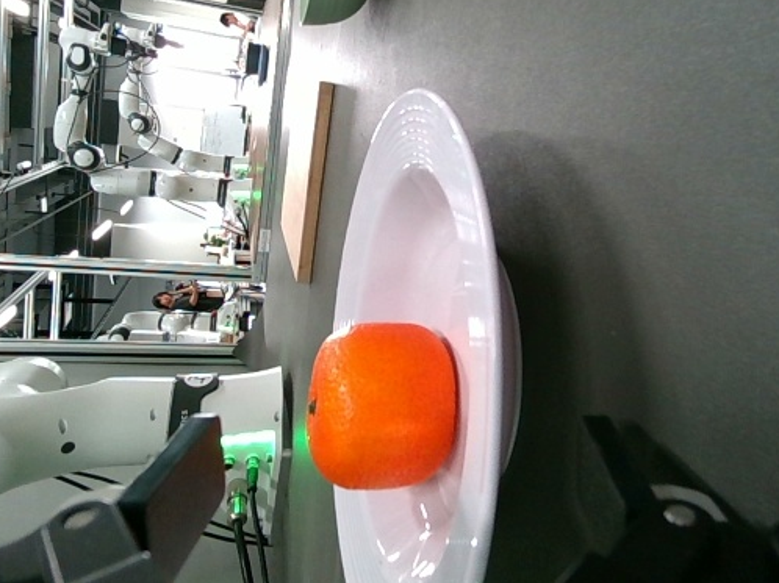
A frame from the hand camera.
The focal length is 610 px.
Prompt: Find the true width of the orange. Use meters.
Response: 0.061 metres

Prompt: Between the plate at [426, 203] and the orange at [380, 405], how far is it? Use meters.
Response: 0.089 metres

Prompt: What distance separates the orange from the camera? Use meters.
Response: 0.231 metres

